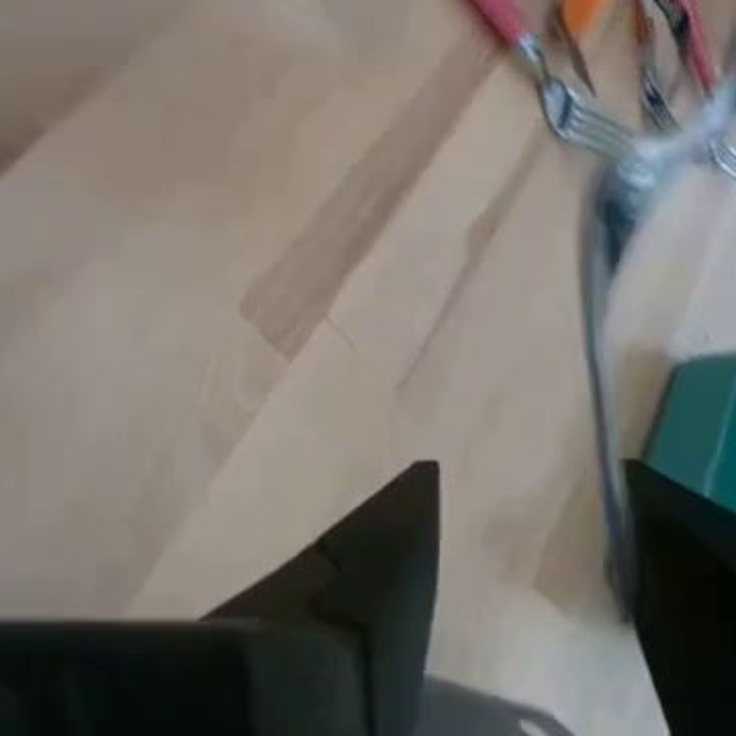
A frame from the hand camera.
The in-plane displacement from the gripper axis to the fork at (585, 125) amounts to 5.3 cm to the right and 5.3 cm up.
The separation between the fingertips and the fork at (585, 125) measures 28.0 cm.
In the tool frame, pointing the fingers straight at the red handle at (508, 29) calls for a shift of 0.9 cm to the right and 9.2 cm up.
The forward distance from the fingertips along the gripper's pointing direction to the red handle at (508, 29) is 21.9 cm.
